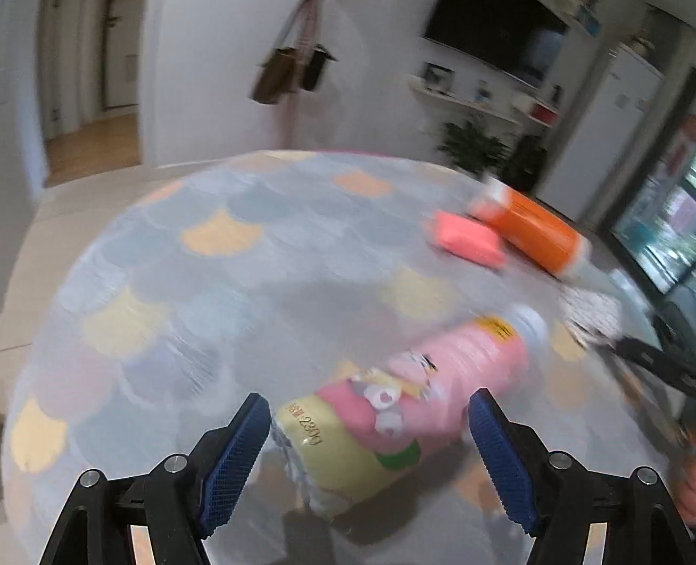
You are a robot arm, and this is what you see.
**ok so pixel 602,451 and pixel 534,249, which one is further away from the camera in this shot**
Pixel 534,249

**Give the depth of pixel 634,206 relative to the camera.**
About 233.9 cm

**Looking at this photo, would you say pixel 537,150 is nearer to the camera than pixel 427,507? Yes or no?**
No

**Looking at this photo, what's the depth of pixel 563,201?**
About 235.7 cm

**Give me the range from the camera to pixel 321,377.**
About 16.8 cm

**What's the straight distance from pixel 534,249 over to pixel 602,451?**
About 17.8 cm

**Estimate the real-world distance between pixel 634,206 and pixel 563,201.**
About 104.9 cm

